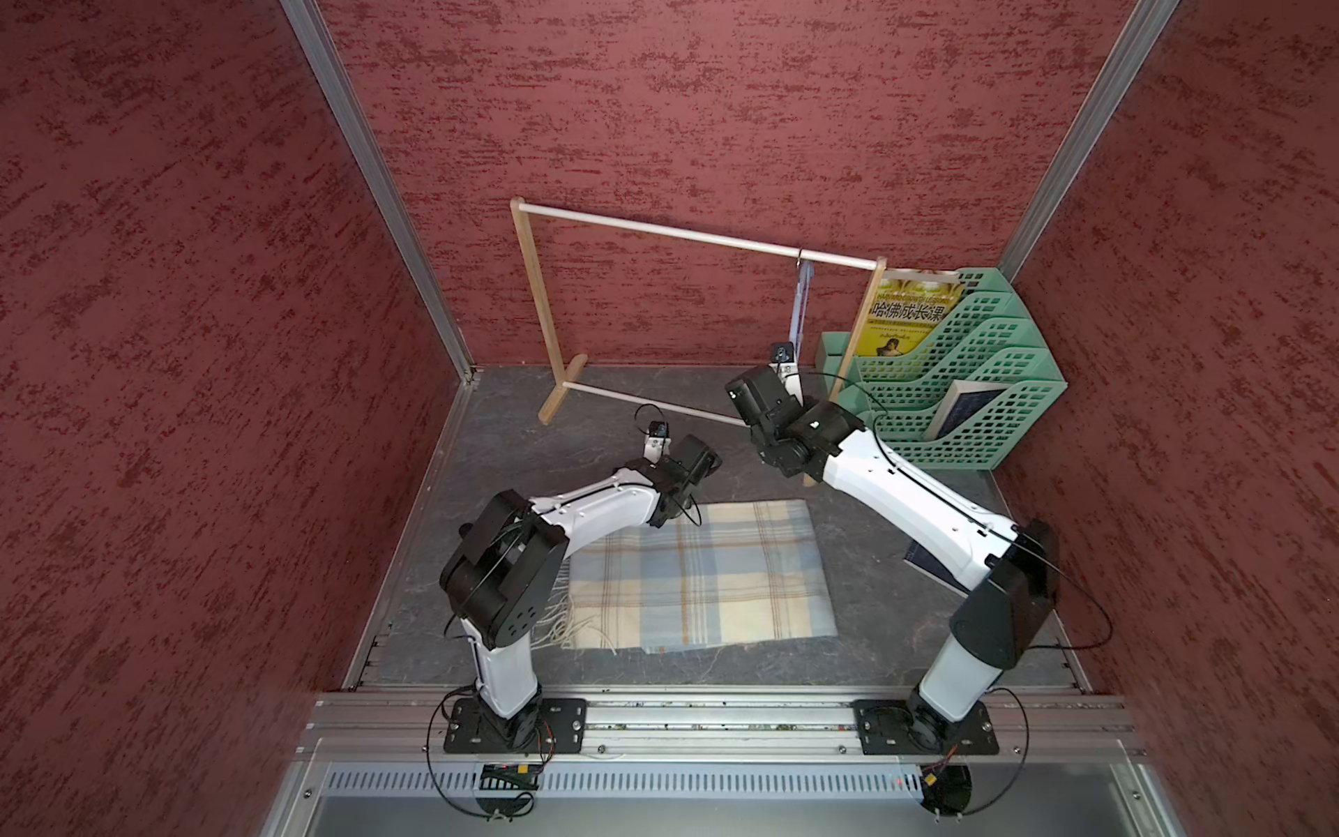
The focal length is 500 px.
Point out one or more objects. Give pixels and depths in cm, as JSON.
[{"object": "yellow book in organizer", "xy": [890, 329], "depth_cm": 111.3}]
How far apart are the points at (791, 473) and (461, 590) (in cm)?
39.2
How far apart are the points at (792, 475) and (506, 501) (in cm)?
34.1
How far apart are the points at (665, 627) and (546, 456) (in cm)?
44.1
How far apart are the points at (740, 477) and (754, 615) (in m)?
0.282
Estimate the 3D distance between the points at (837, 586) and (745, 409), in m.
0.454
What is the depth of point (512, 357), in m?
1.242
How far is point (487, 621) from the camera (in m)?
0.475
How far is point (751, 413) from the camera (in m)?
0.627
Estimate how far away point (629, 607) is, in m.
0.851
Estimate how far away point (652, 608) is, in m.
0.853
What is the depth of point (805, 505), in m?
0.984
